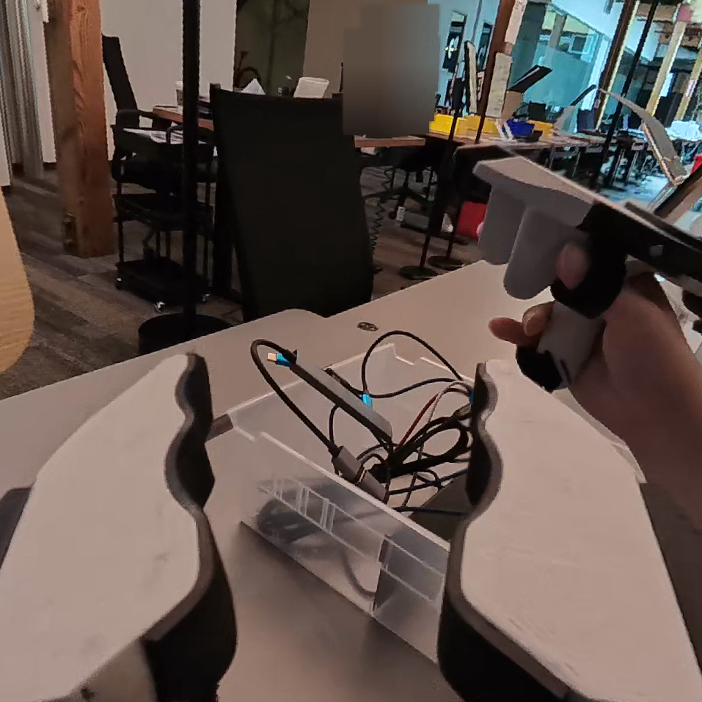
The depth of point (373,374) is 0.56 m.
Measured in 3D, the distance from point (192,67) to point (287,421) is 1.71 m.
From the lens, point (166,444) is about 0.10 m away.
